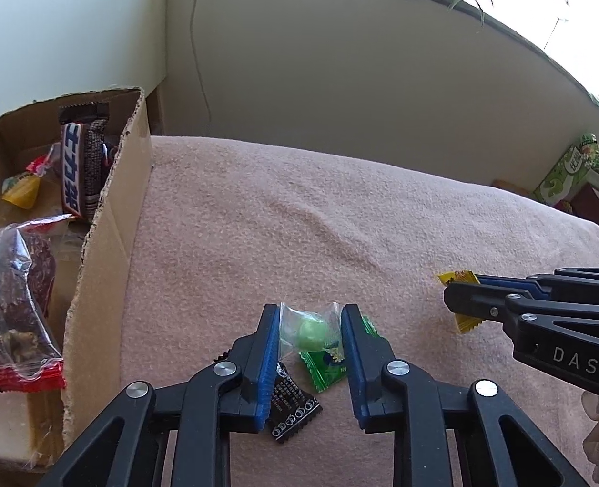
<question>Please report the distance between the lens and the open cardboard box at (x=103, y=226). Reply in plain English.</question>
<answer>It's about 10.3cm away.</answer>
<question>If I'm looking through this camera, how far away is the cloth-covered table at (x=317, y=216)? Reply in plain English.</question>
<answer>I'd say 19.6cm.</answer>
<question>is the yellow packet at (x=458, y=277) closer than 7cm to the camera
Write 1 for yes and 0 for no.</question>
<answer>0</answer>
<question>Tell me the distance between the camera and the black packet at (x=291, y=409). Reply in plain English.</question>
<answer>Roughly 12.3cm.</answer>
